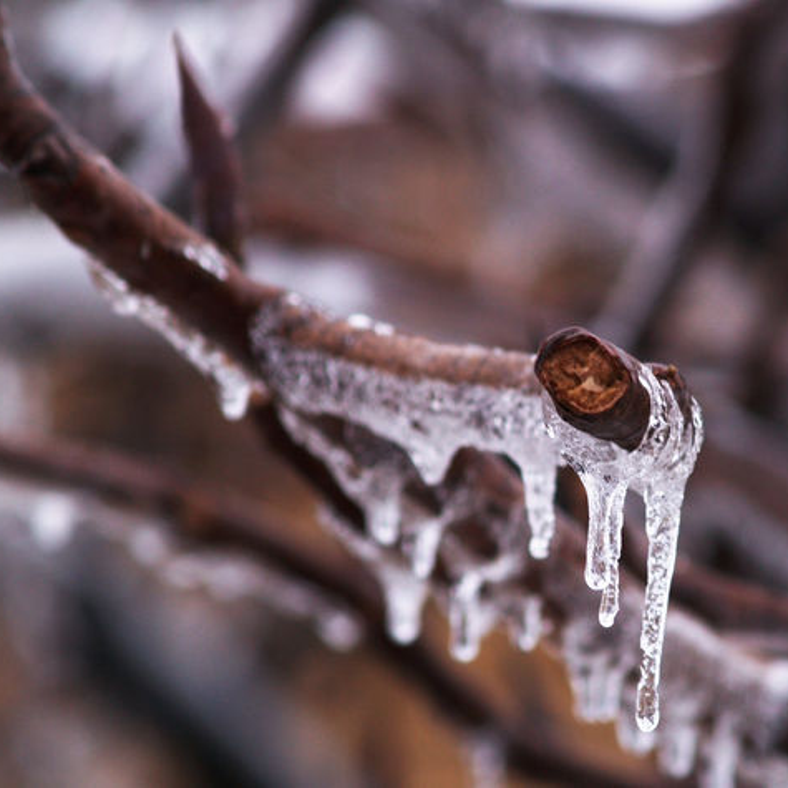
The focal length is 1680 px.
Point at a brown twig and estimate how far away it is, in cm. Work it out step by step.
Location: (211, 161)
Endpoints: (176, 34), (238, 262)
Apparent span = √((238 − 176)² + (262 − 34)²) = 236 px
Actual span ≈ 2.2 cm
Distance = focal length × actual span / apparent span = 1680 × 2.2 / 236 = 15.7 cm
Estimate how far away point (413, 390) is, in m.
0.143
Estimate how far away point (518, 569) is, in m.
0.161
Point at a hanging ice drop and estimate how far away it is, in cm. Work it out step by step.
Location: (661, 511)
Endpoints: (637, 369), (644, 730)
Apparent span = √((644 − 637)² + (730 − 369)²) = 361 px
Actual span ≈ 2.8 cm
Distance = focal length × actual span / apparent span = 1680 × 2.8 / 361 = 13.0 cm
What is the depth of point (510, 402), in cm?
13.6
